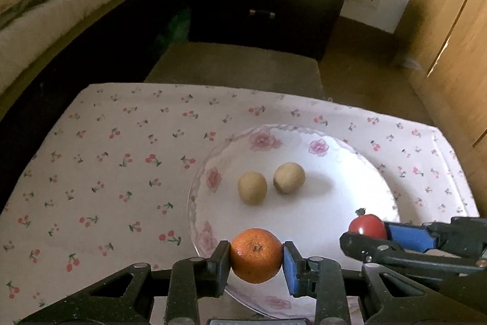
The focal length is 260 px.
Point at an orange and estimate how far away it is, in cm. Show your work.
Position in the image: (256, 251)
Opposite edges: (256, 228), (256, 283)
Span in pixels = 283 − 228 = 55 px
Real span ≈ 3.2 cm
Distance = focal length × real span / span in pixels = 260 × 3.2 / 55 = 15.1 cm
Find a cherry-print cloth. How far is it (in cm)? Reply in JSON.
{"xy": [97, 203], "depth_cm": 20.9}
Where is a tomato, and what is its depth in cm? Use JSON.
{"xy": [369, 225], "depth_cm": 17.8}
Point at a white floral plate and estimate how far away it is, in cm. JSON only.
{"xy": [342, 183], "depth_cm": 25.3}
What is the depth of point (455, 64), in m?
0.686
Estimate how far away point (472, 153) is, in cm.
64.4
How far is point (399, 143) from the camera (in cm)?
31.9
